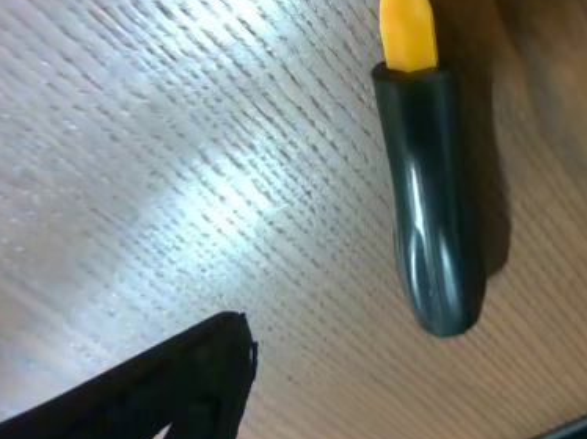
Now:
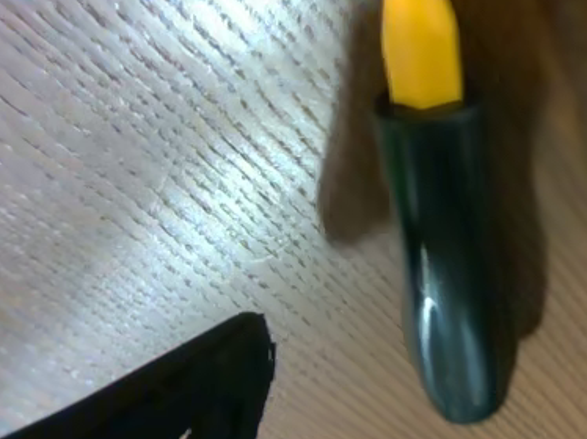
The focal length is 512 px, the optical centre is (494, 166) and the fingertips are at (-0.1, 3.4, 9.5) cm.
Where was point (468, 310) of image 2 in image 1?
[446, 230]
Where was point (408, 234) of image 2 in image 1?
[399, 174]
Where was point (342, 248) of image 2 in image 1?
[346, 196]
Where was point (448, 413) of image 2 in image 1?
[431, 328]
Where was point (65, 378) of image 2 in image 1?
[108, 321]
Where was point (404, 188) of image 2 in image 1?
[394, 135]
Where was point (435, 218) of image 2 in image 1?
[420, 156]
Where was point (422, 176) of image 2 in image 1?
[409, 122]
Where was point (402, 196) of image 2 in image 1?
[393, 142]
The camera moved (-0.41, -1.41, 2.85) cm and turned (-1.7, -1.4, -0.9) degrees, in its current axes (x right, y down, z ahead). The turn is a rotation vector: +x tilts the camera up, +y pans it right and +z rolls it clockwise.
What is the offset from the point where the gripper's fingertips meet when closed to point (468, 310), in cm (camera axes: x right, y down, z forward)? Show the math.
Same point in image 1: (446, 230)
Lens distortion: small
Corrected for the turn = (446, 230) rotated by (1.7, 1.4, 0.9) degrees = (458, 214)
Parallax in y = 214 - 310 = -96 px
Pixels from centre = 214 - 166 = 48 px
Depth = (focal length × move down - pixels from centre × move ahead) / parallax = (512 × (-1.41) - 48 × 2.85) / (-96) = (-721.92 - 136.8) / (-96) = -858.72 / (-96) = 8.9 cm
Right of the camera = (x - centre x) × depth / focal length = (468 - 494) × 8.9 / 512 = -0.5 cm
Down from the camera = (y - centre y) × depth / focal length = (310 - 166) × 8.9 / 512 = 2.5 cm
Offset = (right, down, depth) - fingertips = (-0.5, 2.5, 8.9) - (-0.1, 3.4, 9.5) = (-0.4, -0.9, -0.6) cm
Between the fingers? yes
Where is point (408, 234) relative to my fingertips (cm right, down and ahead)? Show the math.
Same point in image 1: (399, 174)
Lens distortion: small
Corrected for the turn = (399, 174) rotated by (1.7, 1.4, 0.9) degrees = (412, 157)
Parallax in y = 157 - 234 = -77 px
Pixels from centre = 157 - 166 = -9 px
Depth = (focal length × move down - pixels from centre × move ahead) / parallax = (512 × (-1.41) - (-9) × 2.85) / (-77) = (-721.92 - (-25.65)) / (-77) = -696.27 / (-77) = 9.0 cm
Right of the camera = (x - centre x) × depth / focal length = (408 - 494) × 9.0 / 512 = -1.5 cm
Down from the camera = (y - centre y) × depth / focal length = (234 - 166) × 9.0 / 512 = 1.2 cm
Offset = (right, down, depth) - fingertips = (-1.5, 1.2, 9.0) - (-0.1, 3.4, 9.5) = (-1.4, -2.2, -0.5) cm
Between the fingers? no
